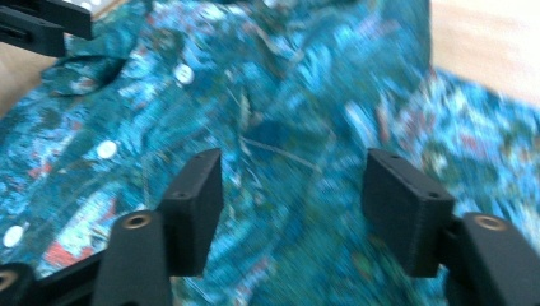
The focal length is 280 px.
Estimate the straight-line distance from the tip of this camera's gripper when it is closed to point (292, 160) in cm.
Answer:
3.8

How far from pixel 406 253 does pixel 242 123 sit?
0.396ft

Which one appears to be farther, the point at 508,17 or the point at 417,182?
the point at 508,17

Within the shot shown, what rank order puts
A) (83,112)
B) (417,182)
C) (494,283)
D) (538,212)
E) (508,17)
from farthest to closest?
1. (83,112)
2. (508,17)
3. (538,212)
4. (417,182)
5. (494,283)

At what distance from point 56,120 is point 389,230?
0.254m

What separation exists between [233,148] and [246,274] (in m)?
0.072

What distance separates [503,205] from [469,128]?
40 mm

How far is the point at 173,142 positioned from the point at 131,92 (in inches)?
2.77

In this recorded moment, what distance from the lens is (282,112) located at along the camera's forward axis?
16.2 centimetres

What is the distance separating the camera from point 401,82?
5.85 inches

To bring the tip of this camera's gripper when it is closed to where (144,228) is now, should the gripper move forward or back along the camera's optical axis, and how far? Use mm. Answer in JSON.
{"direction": "back", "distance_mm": 47}

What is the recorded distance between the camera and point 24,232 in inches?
6.86

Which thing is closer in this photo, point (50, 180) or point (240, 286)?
point (240, 286)

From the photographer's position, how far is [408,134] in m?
0.137

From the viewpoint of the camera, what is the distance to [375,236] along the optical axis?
0.102 metres

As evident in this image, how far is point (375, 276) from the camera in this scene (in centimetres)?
11.1

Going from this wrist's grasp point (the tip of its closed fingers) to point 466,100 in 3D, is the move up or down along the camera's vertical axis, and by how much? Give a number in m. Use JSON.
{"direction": "up", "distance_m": 0.036}

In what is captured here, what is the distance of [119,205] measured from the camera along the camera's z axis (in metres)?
0.166

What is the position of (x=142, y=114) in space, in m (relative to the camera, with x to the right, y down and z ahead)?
(-0.093, -0.029, 0.202)

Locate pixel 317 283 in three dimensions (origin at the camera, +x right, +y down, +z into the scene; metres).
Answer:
(0.021, 0.055, 0.117)

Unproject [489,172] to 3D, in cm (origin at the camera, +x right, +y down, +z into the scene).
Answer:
(9.7, 0.8, 12.0)

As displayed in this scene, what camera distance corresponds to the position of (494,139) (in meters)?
0.127

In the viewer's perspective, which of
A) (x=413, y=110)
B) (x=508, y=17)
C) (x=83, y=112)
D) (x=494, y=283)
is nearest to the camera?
(x=494, y=283)

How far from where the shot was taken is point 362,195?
4.08 inches

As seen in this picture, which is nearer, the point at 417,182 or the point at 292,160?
the point at 417,182

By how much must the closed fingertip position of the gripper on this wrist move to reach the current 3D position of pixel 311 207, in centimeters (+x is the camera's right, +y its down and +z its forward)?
(1.2, 1.7, 2.1)

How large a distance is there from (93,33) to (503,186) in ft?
0.988
